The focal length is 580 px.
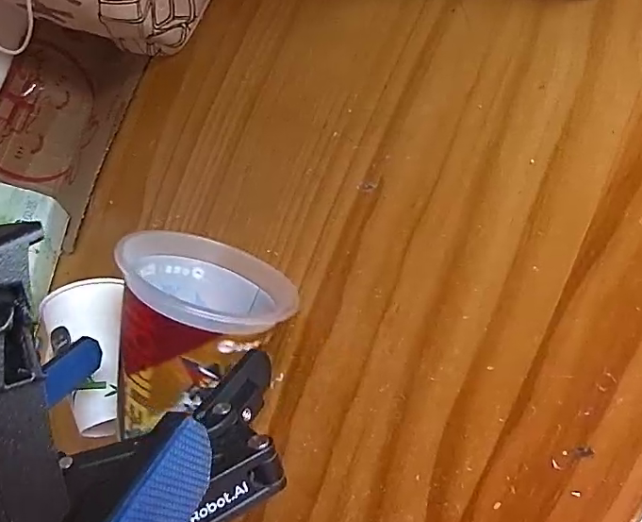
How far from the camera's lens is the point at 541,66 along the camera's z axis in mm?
225

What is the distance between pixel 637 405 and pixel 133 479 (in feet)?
0.54

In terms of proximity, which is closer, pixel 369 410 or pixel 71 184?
pixel 369 410

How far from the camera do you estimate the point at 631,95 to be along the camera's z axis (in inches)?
7.71

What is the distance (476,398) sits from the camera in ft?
0.71

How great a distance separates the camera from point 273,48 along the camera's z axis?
0.35 metres

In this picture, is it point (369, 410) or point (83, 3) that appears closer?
point (369, 410)

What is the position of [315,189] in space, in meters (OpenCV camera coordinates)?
(-0.003, -0.037, 0.299)

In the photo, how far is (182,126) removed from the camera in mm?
406

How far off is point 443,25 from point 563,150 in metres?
0.10

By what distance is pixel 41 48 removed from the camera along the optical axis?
0.48 metres

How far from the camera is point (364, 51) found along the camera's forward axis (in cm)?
29.8

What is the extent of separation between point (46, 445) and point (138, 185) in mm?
317

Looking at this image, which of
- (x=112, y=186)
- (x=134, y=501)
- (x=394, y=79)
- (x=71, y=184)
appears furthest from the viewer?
(x=71, y=184)

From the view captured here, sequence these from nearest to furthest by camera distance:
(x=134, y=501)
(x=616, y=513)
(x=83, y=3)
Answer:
(x=134, y=501), (x=616, y=513), (x=83, y=3)

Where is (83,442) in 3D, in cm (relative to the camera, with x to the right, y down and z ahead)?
(-19.6, 14.2, 42.5)

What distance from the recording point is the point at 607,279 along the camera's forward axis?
0.628 feet

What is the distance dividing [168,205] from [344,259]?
0.560ft

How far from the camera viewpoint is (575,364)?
19.4 cm

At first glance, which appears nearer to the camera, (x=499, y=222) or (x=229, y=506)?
(x=229, y=506)

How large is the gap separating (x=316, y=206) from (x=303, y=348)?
7.2cm

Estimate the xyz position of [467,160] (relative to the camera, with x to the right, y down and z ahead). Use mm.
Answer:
(62, -43, 241)

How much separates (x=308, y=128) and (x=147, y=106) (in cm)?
20.2
